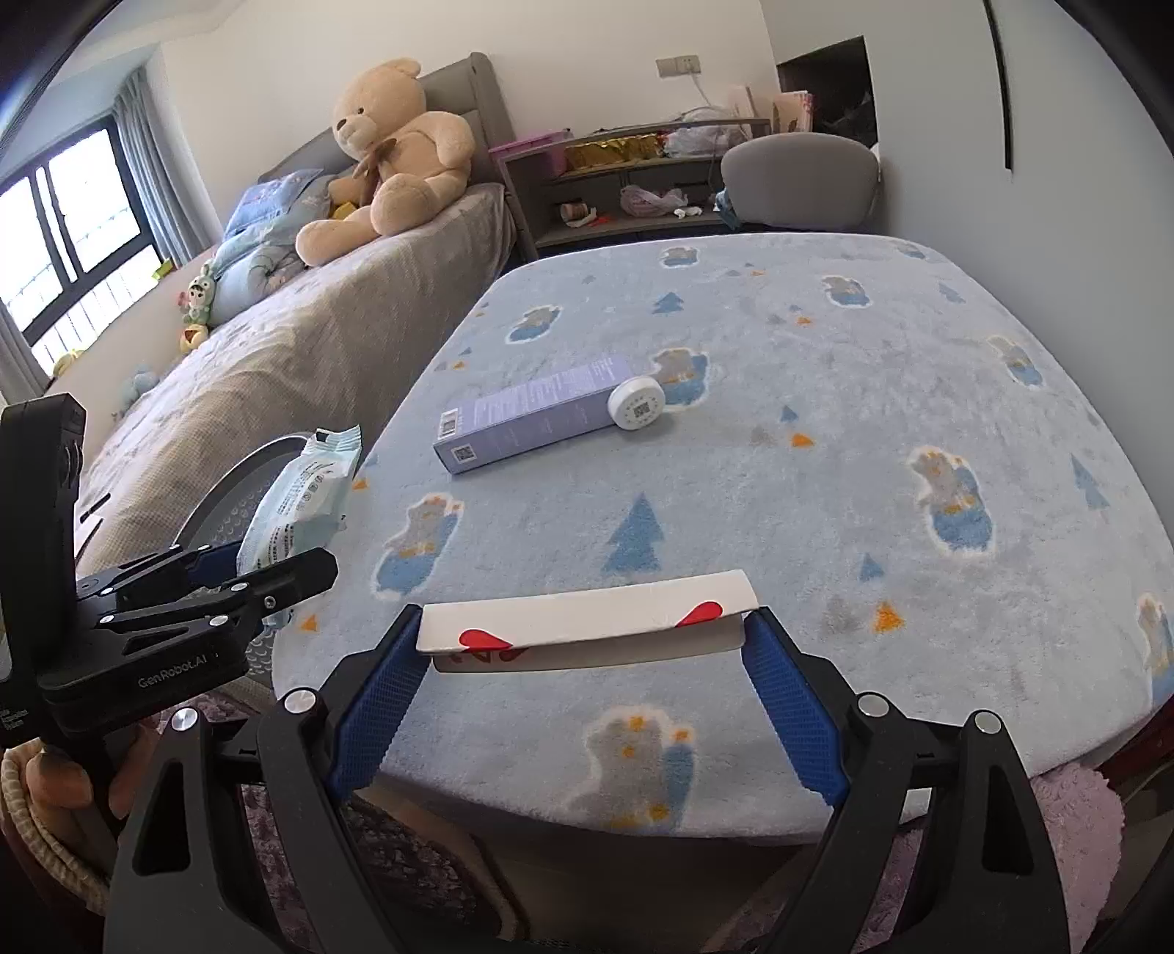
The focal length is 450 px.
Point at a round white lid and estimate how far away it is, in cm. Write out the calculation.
Position in the image: (636, 403)
Endpoints: (610, 416), (662, 390)
Size in pixels = sqrt((662 - 610)^2 + (416 - 390)^2) = 58 px
Physical size ≈ 3.9 cm
Depth = focal length * physical size / size in pixels = 450 * 3.9 / 58 = 30.3 cm
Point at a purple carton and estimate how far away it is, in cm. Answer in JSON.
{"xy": [531, 414], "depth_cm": 30.3}
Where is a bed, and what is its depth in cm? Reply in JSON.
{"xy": [293, 367], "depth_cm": 68.0}
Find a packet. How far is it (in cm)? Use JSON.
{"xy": [305, 499], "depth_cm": 16.2}
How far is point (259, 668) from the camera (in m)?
0.292
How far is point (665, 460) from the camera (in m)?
0.286
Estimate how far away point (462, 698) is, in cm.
20.5
